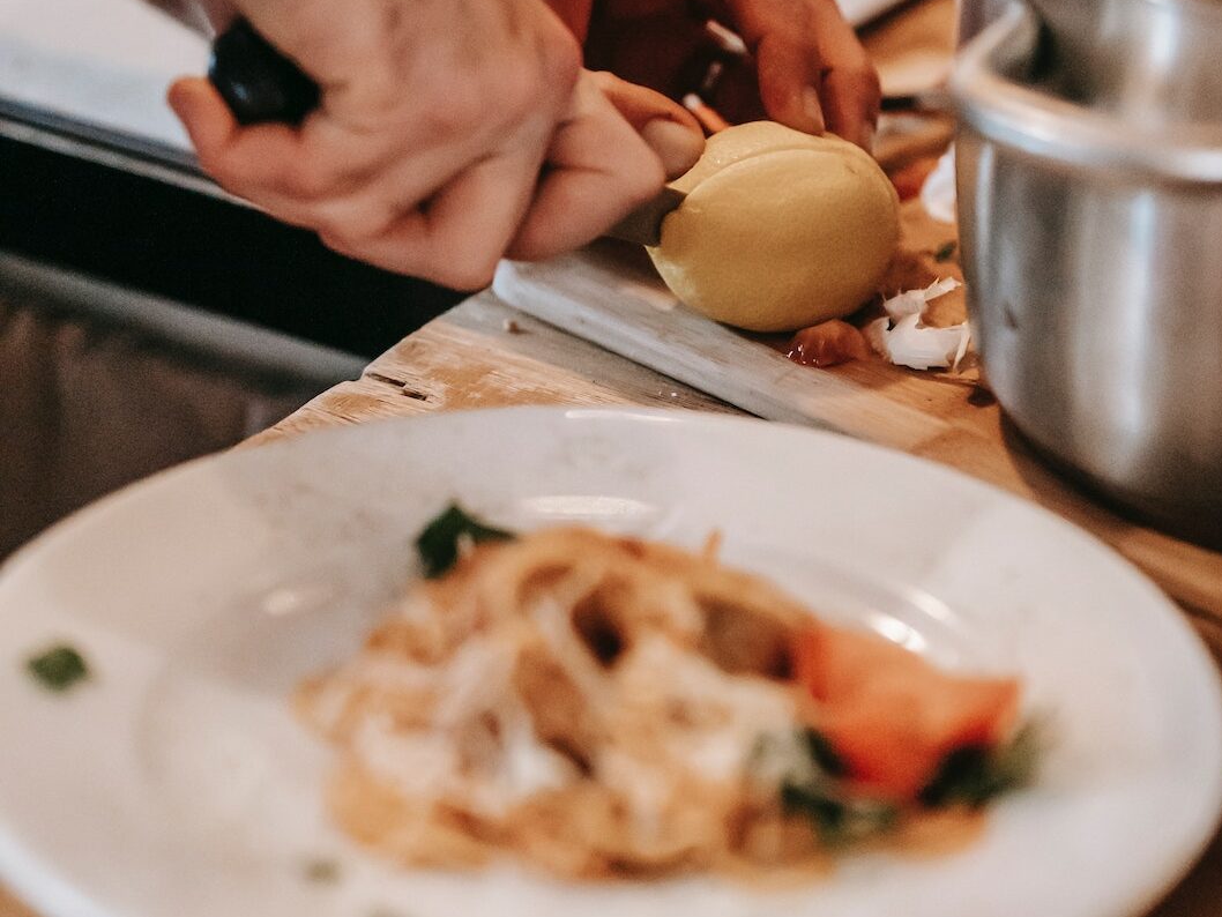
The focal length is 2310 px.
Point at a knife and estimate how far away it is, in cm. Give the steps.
Location: (299, 94)
Edge pixels: (210, 58), (658, 222)
Size in the image = √((658 − 210)² + (222 − 58)²) = 477 px
Physical size ≈ 12.7 cm
Distance from the camera = focal length × physical size / size in the image = 2310 × 12.7 / 477 = 61.5 cm
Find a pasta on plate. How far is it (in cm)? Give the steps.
Location: (640, 720)
Edge pixels: (304, 690), (1025, 748)
Size in the image = √((1025 − 304)² + (748 − 690)²) = 723 px
Physical size ≈ 17.1 cm
Distance from the camera = focal length × physical size / size in the image = 2310 × 17.1 / 723 = 54.6 cm
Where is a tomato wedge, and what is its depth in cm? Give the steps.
Location: (893, 707)
Edge pixels: (796, 675), (999, 739)
Size in the image = √((999 − 796)² + (739 − 675)²) = 213 px
Physical size ≈ 5.1 cm
Distance from the camera = focal length × physical size / size in the image = 2310 × 5.1 / 213 = 55.3 cm
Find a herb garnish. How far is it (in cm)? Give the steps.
Location: (982, 773)
Edge pixels: (918, 799), (1040, 747)
Size in the image = √((1040 − 918)² + (799 − 747)²) = 133 px
Physical size ≈ 3.1 cm
Distance from the camera = focal length × physical size / size in the image = 2310 × 3.1 / 133 = 53.8 cm
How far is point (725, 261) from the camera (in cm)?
73.5
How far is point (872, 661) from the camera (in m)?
0.57
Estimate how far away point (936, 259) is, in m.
0.81
